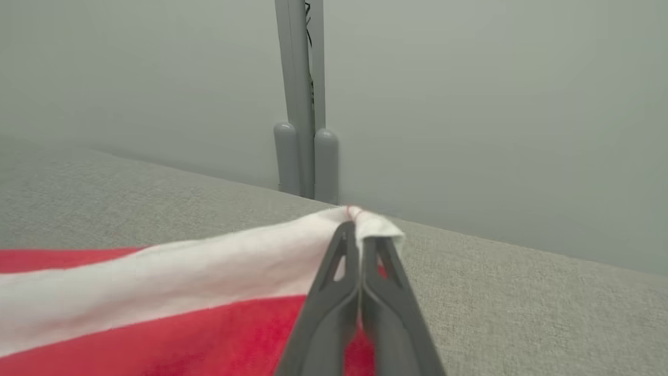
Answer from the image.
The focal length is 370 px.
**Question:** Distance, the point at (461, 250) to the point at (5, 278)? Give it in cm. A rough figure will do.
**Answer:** 28 cm

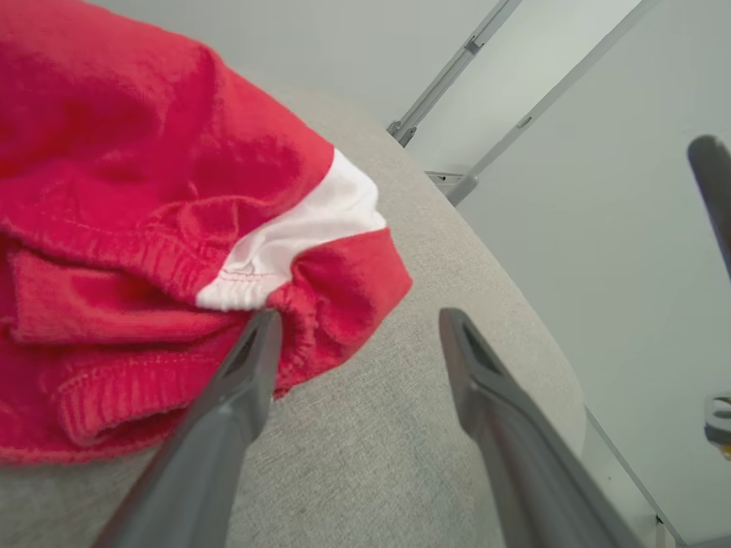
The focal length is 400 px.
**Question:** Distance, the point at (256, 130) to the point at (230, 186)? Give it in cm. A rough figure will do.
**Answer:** 2 cm

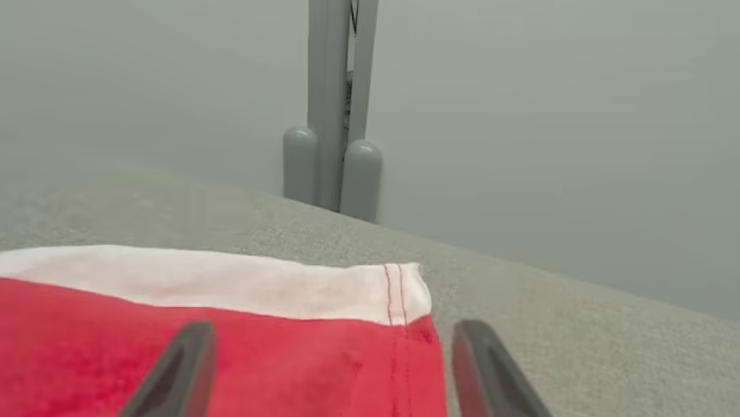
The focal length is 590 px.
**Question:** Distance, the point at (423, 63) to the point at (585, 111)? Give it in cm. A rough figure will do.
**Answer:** 15 cm

